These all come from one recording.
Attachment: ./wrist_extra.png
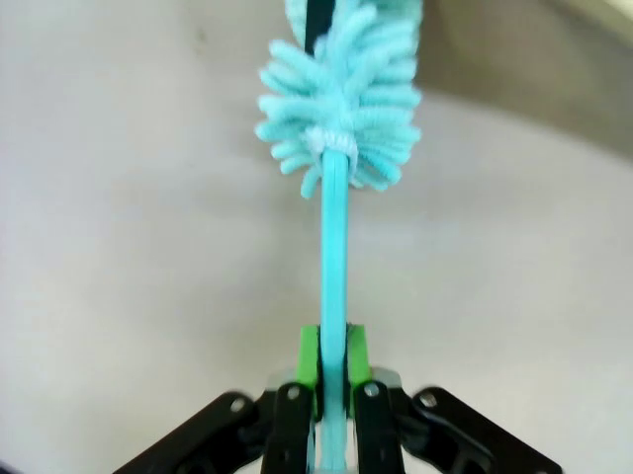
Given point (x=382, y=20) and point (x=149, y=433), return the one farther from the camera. Point (x=149, y=433)
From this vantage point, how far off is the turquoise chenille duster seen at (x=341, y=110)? ~5.0 inches
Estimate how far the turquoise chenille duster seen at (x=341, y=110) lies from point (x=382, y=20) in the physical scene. ~1.9 inches
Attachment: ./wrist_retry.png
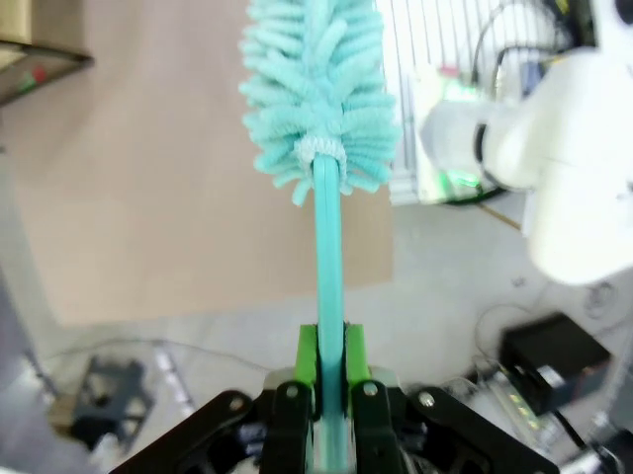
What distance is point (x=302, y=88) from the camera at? ~4.8 inches
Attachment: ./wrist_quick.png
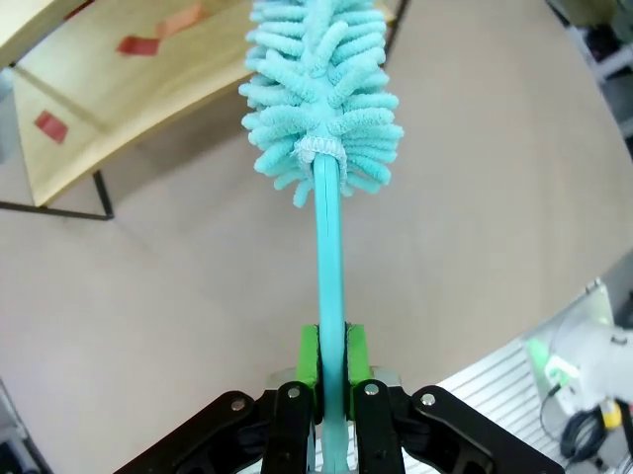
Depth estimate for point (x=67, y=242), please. ~17.1 inches
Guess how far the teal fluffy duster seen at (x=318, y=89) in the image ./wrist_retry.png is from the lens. ~4.9 inches
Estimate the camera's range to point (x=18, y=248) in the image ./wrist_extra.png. ~8.4 inches
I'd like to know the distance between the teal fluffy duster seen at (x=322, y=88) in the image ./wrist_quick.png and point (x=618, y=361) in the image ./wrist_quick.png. ~23.9 inches
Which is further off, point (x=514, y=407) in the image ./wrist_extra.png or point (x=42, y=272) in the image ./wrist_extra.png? Point (x=514, y=407) in the image ./wrist_extra.png
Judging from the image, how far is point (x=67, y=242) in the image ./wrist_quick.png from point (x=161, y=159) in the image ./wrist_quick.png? ~7.6 inches
